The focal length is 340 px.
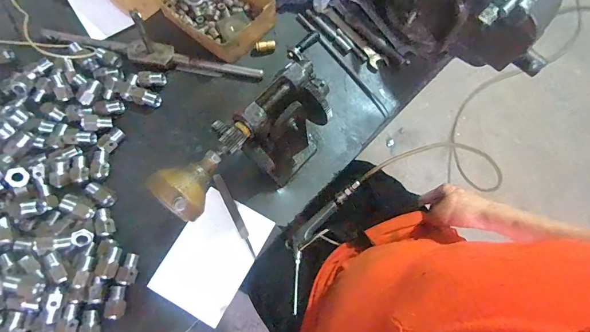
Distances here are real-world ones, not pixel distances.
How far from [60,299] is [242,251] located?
0.229 meters

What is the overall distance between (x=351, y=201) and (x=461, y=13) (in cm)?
34.7

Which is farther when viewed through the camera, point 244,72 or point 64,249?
point 244,72

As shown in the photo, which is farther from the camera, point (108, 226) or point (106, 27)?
point (106, 27)

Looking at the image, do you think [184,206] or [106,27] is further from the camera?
[106,27]

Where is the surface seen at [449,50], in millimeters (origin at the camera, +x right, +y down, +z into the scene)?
(274, -205, 609)

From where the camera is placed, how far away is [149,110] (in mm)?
543

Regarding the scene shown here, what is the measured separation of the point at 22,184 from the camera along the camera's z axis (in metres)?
0.472

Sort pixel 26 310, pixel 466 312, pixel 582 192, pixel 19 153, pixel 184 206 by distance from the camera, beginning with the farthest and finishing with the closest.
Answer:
1. pixel 582 192
2. pixel 19 153
3. pixel 26 310
4. pixel 184 206
5. pixel 466 312

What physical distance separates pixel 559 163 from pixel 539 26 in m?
1.019

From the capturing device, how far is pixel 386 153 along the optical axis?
3.975 ft

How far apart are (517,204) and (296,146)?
3.544ft

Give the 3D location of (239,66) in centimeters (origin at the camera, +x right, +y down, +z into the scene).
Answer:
(-9.2, -16.6, 57.5)

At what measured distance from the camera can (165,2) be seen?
0.575 m

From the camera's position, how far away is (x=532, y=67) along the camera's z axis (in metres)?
0.530

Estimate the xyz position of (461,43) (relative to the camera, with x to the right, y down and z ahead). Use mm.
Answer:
(279, -206, 575)

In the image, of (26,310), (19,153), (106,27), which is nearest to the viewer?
(26,310)

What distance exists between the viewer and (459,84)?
1.263m

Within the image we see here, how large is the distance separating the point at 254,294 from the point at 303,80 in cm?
41.8

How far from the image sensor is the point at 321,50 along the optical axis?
1.941ft

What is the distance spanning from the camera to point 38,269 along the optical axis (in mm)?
440

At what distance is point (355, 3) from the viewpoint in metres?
0.623

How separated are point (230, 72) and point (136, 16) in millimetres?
158
